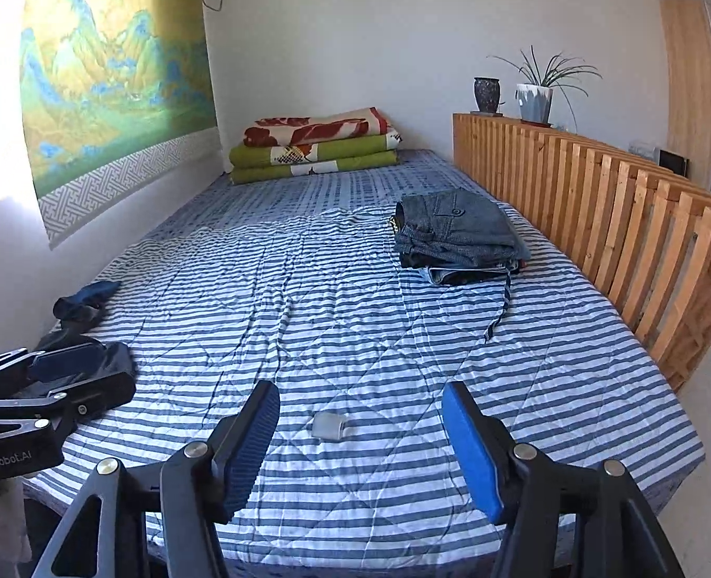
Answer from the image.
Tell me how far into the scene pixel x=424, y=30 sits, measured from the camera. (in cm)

143.9 centimetres.

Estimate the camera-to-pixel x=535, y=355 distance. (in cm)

41.5 centimetres.

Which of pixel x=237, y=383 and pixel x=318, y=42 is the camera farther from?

Pixel x=318, y=42.

